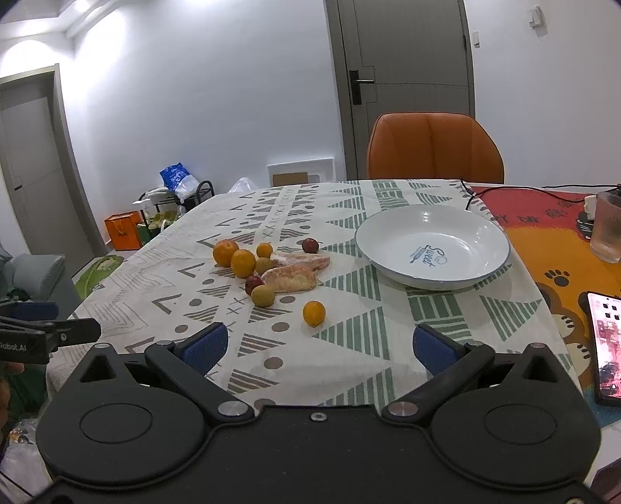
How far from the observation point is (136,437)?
40 millimetres

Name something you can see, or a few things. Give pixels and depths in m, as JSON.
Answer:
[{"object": "white patterned cloth", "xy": [349, 361], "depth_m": 0.249}, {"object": "white shallow ceramic bowl", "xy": [432, 245], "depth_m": 0.389}]

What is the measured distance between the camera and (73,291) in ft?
4.07

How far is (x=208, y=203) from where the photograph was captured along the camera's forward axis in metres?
0.72

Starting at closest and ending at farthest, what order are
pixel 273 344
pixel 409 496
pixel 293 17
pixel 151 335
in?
1. pixel 409 496
2. pixel 273 344
3. pixel 151 335
4. pixel 293 17

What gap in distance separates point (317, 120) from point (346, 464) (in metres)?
1.89

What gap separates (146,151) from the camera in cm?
193.4

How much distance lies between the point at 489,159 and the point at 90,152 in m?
3.04

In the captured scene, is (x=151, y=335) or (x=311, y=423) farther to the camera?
(x=151, y=335)

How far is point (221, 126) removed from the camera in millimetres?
1795

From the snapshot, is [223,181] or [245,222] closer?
[245,222]

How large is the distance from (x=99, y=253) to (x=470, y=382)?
3109 mm

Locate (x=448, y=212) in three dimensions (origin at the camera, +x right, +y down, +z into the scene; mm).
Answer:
(200, -68, 415)

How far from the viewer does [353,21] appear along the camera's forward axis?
1.33 meters

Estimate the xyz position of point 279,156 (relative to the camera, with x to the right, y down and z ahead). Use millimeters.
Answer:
(-263, -667, 1859)

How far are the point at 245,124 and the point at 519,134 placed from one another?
1.65 metres

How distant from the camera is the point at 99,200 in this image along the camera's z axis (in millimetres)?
2196

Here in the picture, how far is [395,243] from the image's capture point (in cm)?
40.5
